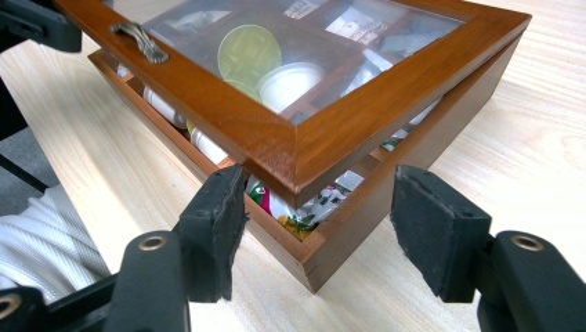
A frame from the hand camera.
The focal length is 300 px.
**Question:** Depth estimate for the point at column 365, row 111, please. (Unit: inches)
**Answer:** 4.4 in.

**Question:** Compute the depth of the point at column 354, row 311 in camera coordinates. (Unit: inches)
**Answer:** 6.0 in.

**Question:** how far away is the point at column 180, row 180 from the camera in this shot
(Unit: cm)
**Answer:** 22.0 cm.

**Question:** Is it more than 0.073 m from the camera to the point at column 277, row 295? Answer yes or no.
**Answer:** Yes.

